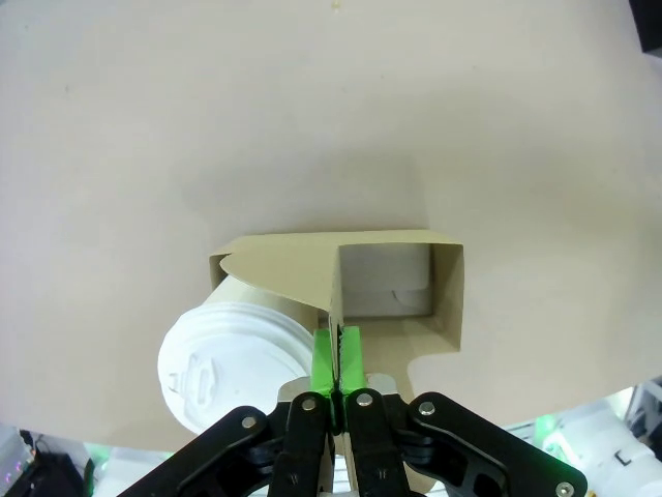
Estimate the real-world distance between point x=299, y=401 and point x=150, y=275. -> About 29.0 cm.
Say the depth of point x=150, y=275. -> It's roughly 34.1 cm from the lens.
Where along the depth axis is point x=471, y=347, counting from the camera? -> 36.5 cm, roughly.
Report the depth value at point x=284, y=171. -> It's roughly 32.4 cm from the lens.
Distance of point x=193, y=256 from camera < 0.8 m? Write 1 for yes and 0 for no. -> 1
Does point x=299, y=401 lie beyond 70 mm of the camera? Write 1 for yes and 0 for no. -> 1
